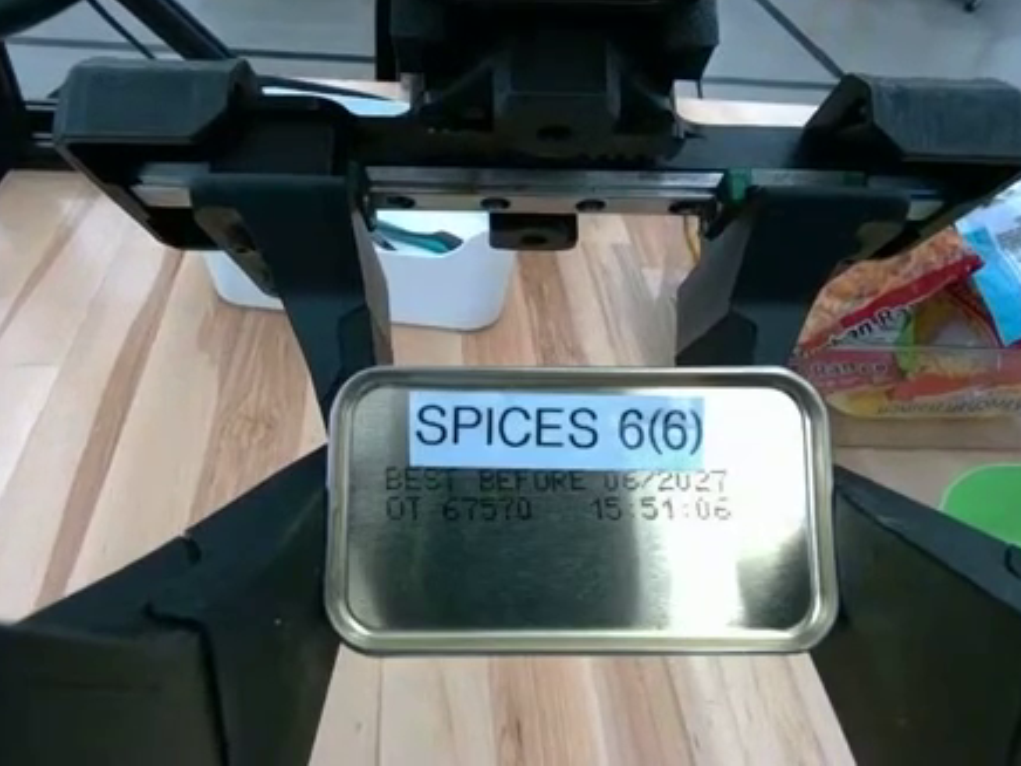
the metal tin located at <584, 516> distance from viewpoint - 9 centimetres
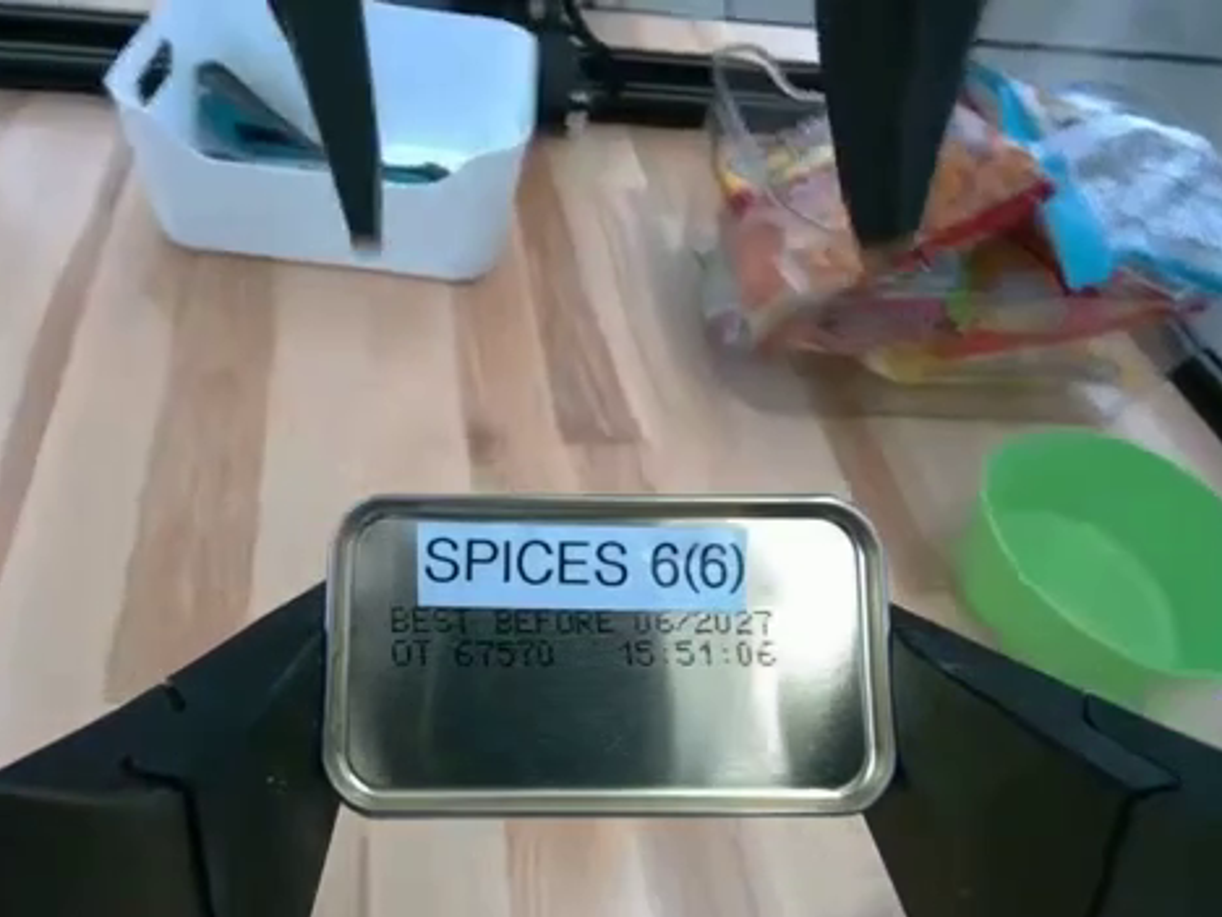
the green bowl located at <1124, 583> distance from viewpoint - 37 centimetres
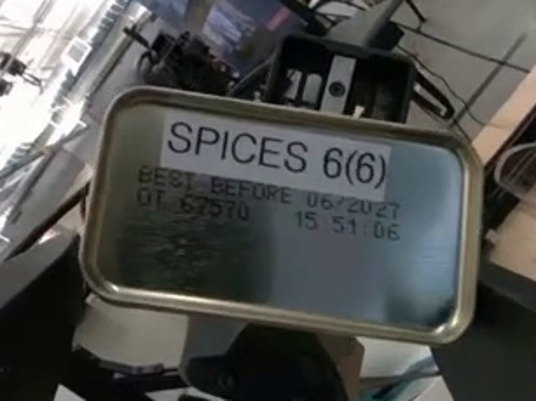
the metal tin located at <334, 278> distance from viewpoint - 8 centimetres
